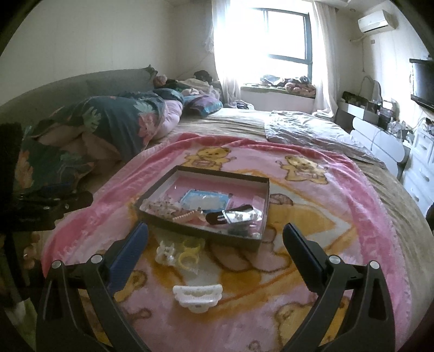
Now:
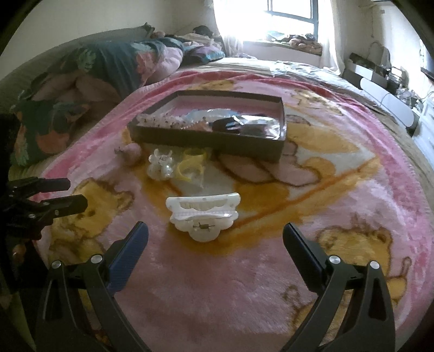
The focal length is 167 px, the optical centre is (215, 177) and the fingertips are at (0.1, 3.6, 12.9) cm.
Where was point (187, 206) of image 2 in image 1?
[187, 293]
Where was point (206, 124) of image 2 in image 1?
[201, 214]
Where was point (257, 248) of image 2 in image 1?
[233, 318]
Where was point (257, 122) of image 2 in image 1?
[242, 218]
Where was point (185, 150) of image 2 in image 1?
[184, 240]
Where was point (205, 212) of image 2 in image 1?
[199, 298]
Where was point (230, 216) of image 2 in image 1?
[215, 301]
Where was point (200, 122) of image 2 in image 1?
[196, 212]
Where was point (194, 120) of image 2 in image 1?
[191, 207]
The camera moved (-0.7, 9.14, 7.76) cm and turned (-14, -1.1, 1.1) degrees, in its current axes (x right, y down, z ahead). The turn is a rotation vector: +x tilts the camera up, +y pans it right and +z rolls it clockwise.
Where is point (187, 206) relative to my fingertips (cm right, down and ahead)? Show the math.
In image 1: (187, 293)
Lens distortion: too large to triangulate
Depth ≈ 16.2 cm
Right of the camera = (x − centre x) × depth ÷ focal length = (187 − 215) × 16.2 ÷ 167 = -2.7 cm
Down from the camera = (y − centre y) × depth ÷ focal length = (206 − 177) × 16.2 ÷ 167 = 2.8 cm
Offset = (right, down, depth) − fingertips = (-2.7, 2.8, 16.2) − (0.1, 3.6, 12.9) = (-2.8, -0.8, 3.3) cm
Is that point where the fingertips would close? no
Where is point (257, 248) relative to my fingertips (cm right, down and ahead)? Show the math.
In image 1: (233, 318)
Lens distortion: too large to triangulate
Depth ≈ 15.1 cm
Right of the camera ≈ 4.2 cm
Down from the camera ≈ 7.0 cm
Offset = (right, down, depth) − fingertips = (4.2, 7.0, 15.1) − (0.1, 3.6, 12.9) = (4.1, 3.4, 2.2) cm
Is that point where the fingertips would close? no
